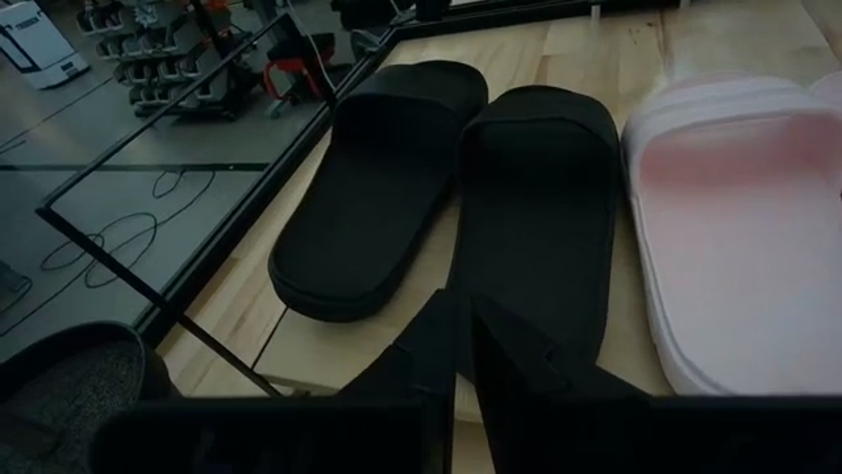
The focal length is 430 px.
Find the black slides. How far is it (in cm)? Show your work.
Location: (540, 210)
Opposite edges: (460, 211), (613, 230)
Apparent size = √((613 − 460)² + (230 − 211)²) = 154 px
Actual size ≈ 10.0 cm
Distance from the camera = focal length × actual size ÷ apparent size = 430 × 10.0 ÷ 154 = 27.9 cm
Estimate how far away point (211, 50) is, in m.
3.028
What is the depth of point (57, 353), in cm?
23.3
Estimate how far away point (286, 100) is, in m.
2.996
